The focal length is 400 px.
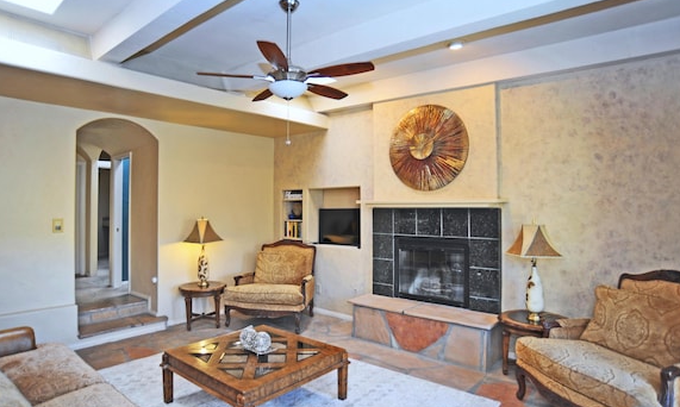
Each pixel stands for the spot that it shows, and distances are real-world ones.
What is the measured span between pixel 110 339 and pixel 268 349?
255cm

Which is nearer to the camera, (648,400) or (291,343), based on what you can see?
(648,400)

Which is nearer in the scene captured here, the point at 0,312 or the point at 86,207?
the point at 0,312

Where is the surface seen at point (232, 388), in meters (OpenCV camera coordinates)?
(-0.65, 1.12, 2.39)

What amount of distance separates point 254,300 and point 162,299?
124 centimetres

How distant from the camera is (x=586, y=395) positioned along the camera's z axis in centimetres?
258

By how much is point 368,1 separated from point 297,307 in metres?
3.31

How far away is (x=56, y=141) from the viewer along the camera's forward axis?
13.9ft

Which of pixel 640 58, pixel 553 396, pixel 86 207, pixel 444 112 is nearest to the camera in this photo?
pixel 553 396

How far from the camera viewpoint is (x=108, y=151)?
6345 millimetres

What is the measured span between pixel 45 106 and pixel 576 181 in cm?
531

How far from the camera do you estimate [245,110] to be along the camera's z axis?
4.62 metres

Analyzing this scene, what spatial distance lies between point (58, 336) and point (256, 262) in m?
2.47

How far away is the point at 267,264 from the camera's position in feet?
18.1

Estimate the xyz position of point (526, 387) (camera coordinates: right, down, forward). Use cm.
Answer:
(155, 152, 334)

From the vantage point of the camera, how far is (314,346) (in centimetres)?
310

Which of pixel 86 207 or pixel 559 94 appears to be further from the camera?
pixel 86 207

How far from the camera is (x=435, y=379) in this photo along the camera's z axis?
138 inches

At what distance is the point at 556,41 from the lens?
3648 millimetres

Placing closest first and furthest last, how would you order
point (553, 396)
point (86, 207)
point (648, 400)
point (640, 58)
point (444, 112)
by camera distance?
1. point (648, 400)
2. point (553, 396)
3. point (640, 58)
4. point (444, 112)
5. point (86, 207)

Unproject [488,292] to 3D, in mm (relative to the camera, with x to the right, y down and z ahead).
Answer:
(1532, 917, 4168)

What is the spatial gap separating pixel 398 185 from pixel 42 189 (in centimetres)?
386

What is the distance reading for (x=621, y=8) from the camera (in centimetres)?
305
